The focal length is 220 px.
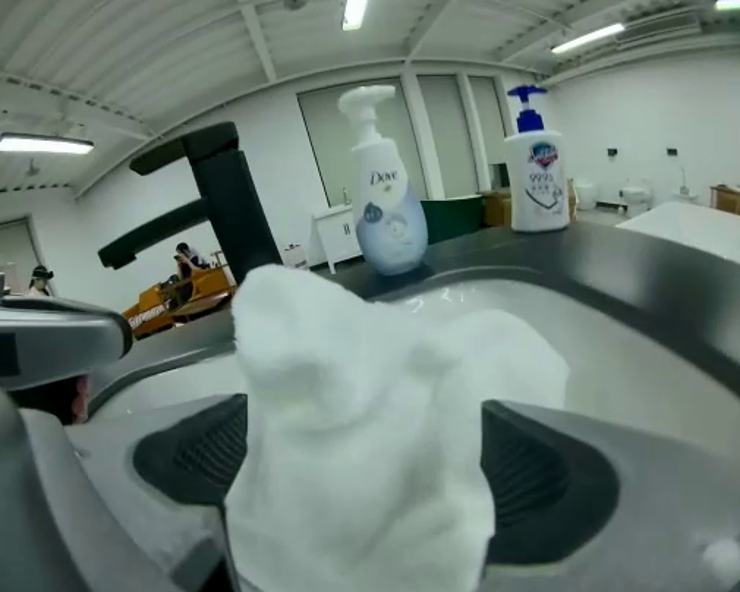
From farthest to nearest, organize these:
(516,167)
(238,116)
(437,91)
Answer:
(437,91) → (238,116) → (516,167)

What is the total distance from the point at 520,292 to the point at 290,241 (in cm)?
317.0

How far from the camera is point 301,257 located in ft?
9.74

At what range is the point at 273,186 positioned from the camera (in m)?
2.67

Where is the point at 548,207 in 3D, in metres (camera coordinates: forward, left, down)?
(0.207, -0.205, -0.099)

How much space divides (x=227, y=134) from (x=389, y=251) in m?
0.18

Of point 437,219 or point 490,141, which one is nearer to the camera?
point 437,219

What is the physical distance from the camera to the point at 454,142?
3.09 metres

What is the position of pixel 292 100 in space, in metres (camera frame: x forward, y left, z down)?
(2.290, 1.013, -2.643)

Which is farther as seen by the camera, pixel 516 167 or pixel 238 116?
pixel 238 116

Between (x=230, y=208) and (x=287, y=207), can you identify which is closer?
(x=230, y=208)

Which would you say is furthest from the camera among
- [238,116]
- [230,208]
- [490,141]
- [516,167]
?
[490,141]

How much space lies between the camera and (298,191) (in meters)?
2.76

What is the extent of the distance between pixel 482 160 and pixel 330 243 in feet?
9.48

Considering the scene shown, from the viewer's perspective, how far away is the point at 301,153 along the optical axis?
2.59 meters

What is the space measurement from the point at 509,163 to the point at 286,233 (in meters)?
3.11

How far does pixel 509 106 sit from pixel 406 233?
483.1 centimetres

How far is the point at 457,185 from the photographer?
3360 millimetres

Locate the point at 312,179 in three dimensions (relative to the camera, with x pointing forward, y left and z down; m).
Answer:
(2.750, 0.766, -1.591)

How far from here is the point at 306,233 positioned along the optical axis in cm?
298.9

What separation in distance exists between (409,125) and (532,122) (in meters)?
3.62

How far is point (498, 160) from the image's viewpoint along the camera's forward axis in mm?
3357

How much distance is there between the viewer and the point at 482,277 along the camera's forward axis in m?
0.19
